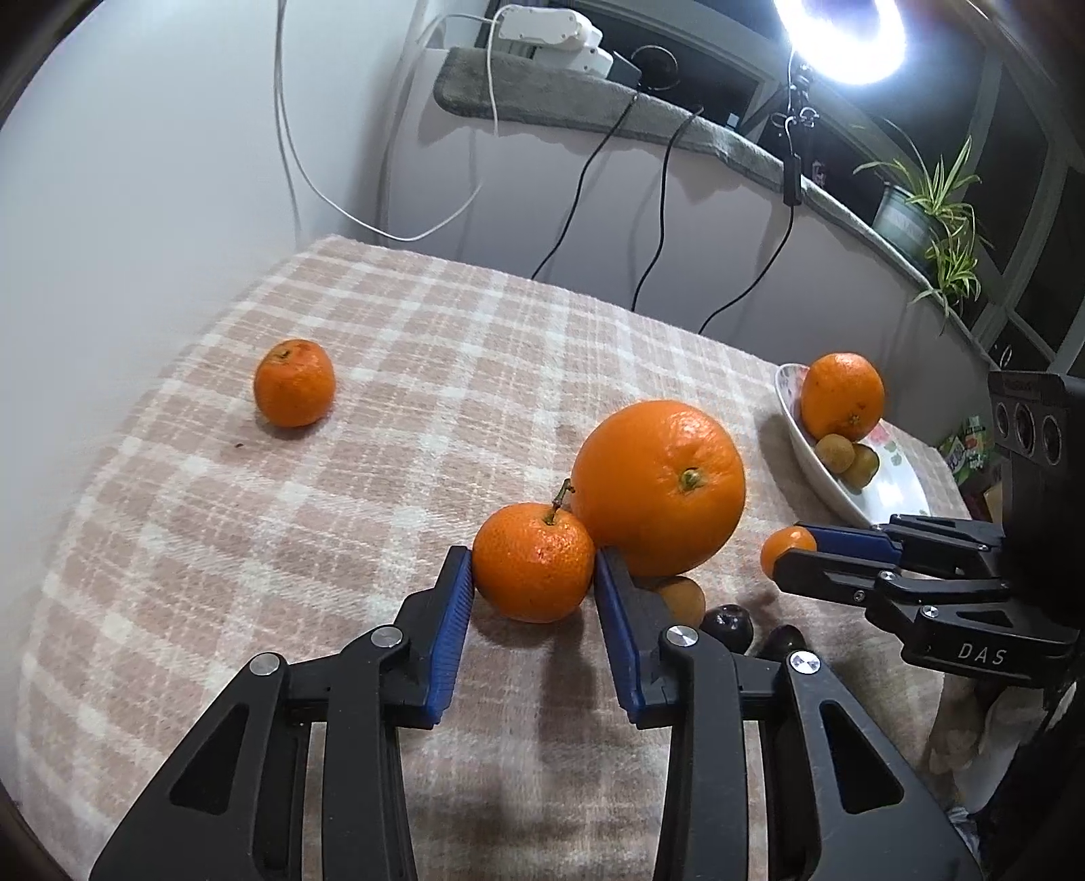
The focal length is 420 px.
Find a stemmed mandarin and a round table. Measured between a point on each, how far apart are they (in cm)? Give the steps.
Stemmed mandarin: at (531, 572), depth: about 10.7 cm
Round table: at (203, 542), depth: about 11.4 cm
Offset across the image: about 11.9 cm
Depth offset = 11.4 - 10.7 = 0.7 cm
Distance = sqrt(offset across the image^2 + depth offset^2) = sqrt(11.9^2 + 0.7^2) = 11.9 cm
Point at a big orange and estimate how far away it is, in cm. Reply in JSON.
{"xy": [658, 486], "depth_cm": 11.8}
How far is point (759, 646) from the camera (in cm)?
14.9
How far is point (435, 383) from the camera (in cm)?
20.6
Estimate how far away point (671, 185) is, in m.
0.389
